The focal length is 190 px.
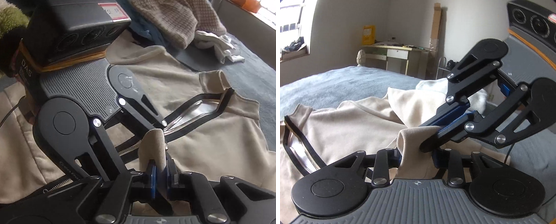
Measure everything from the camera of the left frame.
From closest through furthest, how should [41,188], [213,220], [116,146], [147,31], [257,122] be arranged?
[213,220], [41,188], [116,146], [257,122], [147,31]

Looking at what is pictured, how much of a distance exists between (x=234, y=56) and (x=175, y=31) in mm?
310

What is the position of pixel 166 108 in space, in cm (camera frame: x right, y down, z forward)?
(5.5, -0.7, 37.1)

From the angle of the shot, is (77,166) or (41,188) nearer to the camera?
(77,166)

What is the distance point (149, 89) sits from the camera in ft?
1.311

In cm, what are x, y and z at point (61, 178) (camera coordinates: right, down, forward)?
(-10.8, 8.9, 23.9)

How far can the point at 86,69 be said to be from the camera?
6.34 inches

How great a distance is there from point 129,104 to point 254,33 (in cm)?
167.7

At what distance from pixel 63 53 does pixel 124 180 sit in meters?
0.089

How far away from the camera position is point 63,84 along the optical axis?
0.455ft

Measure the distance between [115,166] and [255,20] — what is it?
1.768 meters

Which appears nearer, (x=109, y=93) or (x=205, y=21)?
(x=109, y=93)

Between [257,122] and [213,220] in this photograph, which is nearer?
[213,220]

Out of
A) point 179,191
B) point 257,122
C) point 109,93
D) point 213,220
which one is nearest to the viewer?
point 213,220

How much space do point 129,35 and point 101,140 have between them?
48.5cm

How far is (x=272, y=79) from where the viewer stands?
65.8 cm

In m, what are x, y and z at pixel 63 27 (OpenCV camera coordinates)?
(-0.043, -0.047, 0.093)

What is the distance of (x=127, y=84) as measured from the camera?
0.200 metres

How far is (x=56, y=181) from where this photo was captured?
9.18 inches

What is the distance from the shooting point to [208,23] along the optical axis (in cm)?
66.7

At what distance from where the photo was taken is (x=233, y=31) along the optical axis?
1.498 metres

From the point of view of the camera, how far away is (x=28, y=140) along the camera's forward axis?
26.2cm

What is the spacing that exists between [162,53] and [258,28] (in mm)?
1385
